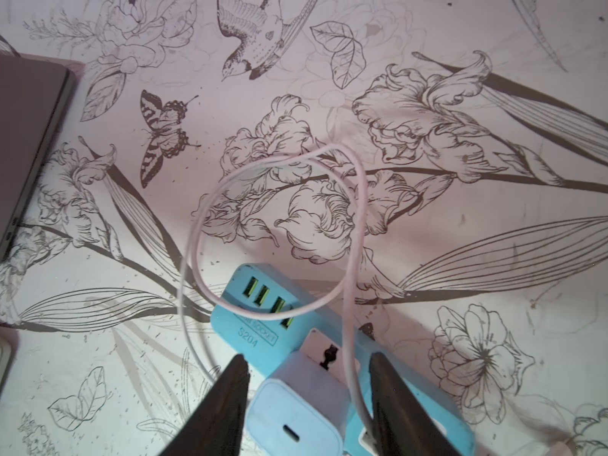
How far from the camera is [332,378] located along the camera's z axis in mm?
145

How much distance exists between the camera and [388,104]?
19.5 cm

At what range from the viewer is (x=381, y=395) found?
0.268 ft

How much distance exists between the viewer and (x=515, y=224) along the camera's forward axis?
163 millimetres

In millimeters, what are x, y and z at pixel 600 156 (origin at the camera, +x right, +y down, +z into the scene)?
(185, -42, 156)

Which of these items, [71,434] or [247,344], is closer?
[247,344]

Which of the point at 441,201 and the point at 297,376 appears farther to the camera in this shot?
the point at 441,201

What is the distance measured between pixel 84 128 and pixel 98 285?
0.158 metres

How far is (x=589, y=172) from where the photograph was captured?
0.514 feet

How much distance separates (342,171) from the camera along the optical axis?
7.74 inches

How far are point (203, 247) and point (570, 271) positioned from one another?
0.832 feet

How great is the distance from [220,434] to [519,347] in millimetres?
175

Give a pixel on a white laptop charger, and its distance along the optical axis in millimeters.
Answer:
[300,402], 111 millimeters

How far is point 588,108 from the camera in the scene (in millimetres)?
161

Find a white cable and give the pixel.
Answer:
(351, 276)

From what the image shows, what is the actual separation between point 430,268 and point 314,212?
89 mm

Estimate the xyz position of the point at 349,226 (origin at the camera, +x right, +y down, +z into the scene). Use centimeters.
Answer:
(3.4, -0.2, 18.9)

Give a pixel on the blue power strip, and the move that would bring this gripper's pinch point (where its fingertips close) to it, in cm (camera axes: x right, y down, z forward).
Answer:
[249,323], offset (-3.6, 0.8, 6.9)

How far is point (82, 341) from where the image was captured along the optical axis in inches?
9.21

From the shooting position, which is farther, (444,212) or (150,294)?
(150,294)
